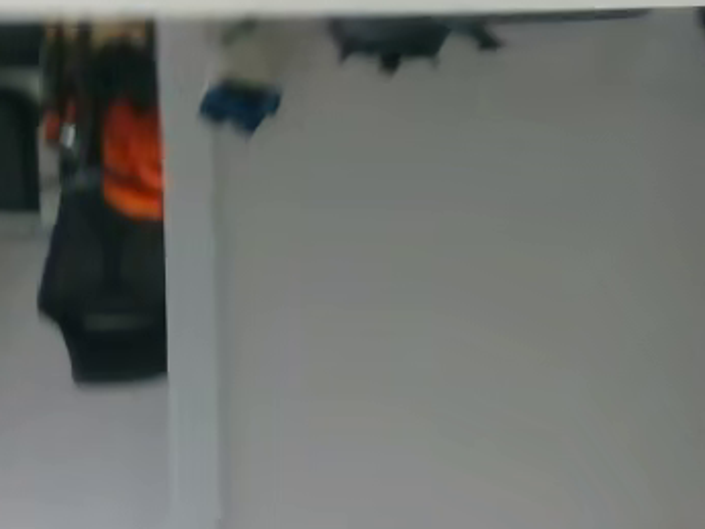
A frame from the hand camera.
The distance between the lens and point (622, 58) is 1468 mm.
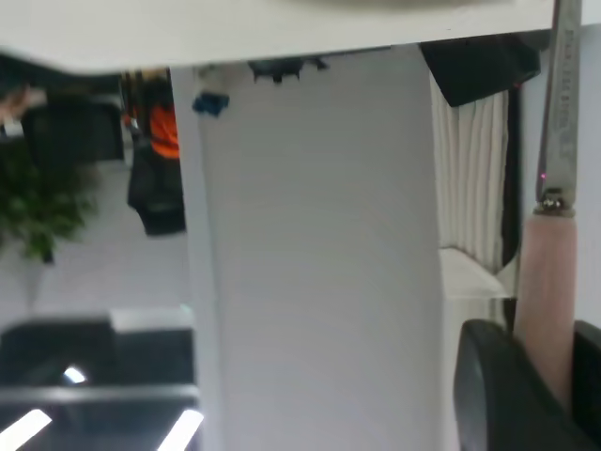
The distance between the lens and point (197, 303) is 1610 mm.
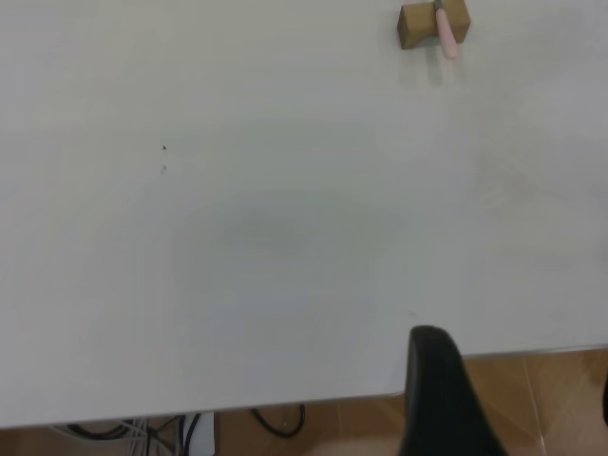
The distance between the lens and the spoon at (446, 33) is 532 mm.
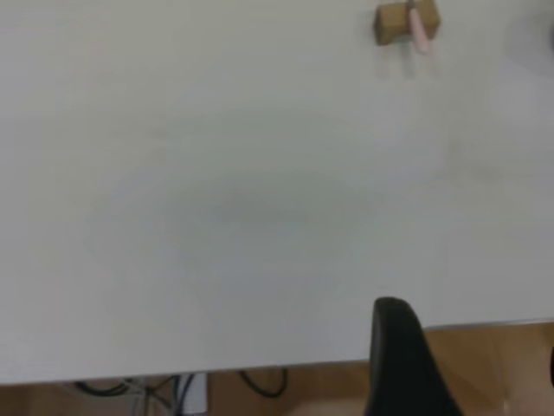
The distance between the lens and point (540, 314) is 457 mm.
